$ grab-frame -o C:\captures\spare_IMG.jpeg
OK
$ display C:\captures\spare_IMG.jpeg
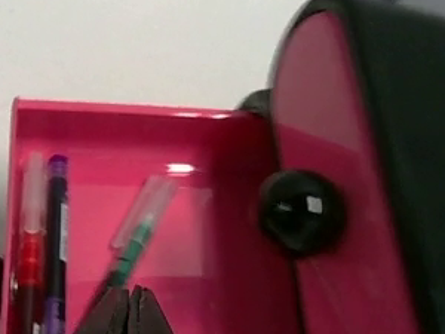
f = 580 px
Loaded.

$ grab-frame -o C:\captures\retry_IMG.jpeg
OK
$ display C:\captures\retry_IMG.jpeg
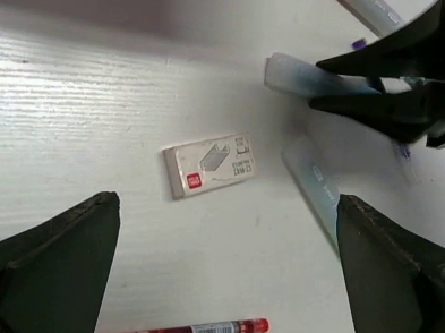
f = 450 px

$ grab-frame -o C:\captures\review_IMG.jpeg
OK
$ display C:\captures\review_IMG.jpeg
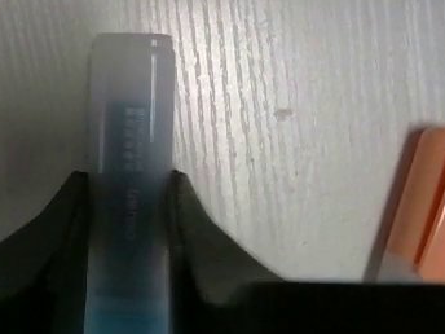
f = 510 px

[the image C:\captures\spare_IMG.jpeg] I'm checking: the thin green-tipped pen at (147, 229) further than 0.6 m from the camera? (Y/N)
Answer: N
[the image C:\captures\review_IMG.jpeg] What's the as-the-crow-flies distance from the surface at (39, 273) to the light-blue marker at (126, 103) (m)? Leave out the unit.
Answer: 0.066
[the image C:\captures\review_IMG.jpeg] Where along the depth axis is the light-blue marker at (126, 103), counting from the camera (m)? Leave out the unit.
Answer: 0.132
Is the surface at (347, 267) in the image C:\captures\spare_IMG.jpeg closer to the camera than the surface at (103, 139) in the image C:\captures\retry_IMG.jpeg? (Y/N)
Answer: Y
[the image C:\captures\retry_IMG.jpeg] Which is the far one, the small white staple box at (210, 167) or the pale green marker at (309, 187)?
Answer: pale green marker
